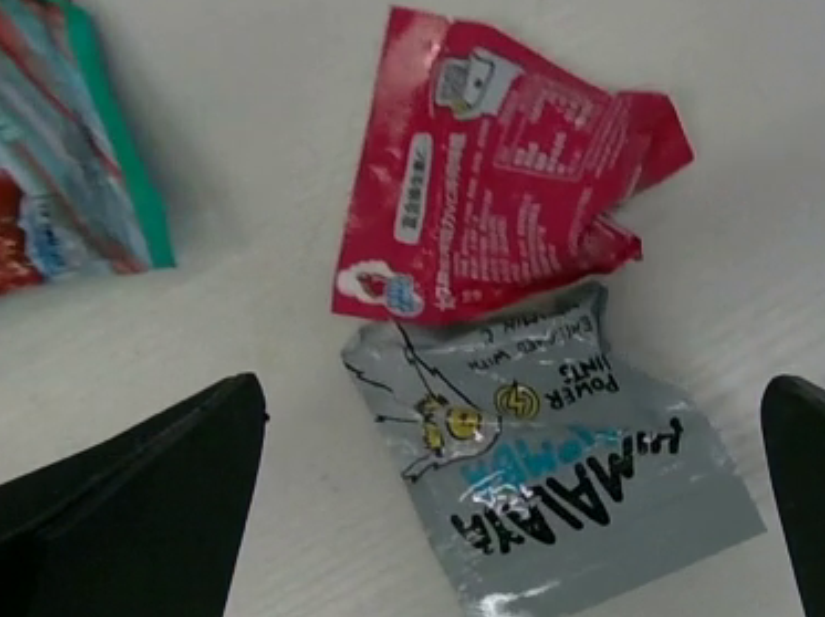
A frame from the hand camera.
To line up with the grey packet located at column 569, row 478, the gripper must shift right.
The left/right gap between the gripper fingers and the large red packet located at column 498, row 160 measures 0.4 centimetres left.
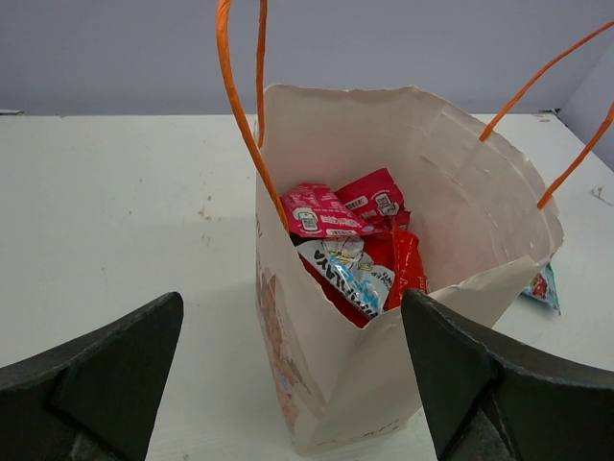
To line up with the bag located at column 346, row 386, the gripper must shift right.
